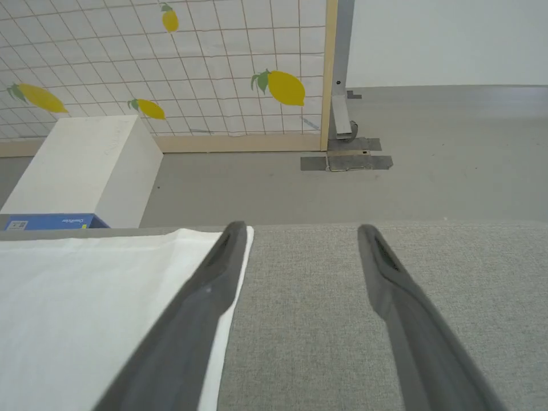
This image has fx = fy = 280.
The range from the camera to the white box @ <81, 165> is 64.0 cm.
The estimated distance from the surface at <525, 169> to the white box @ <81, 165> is 108.6 cm.
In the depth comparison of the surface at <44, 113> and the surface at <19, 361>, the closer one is the surface at <19, 361>.
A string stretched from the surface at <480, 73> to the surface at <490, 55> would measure 5.6 cm.
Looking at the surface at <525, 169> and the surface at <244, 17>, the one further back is the surface at <525, 169>.
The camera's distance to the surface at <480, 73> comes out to 74.6 cm.
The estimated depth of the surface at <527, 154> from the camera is 70.7 cm.
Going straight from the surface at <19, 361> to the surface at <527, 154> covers 104.2 cm.
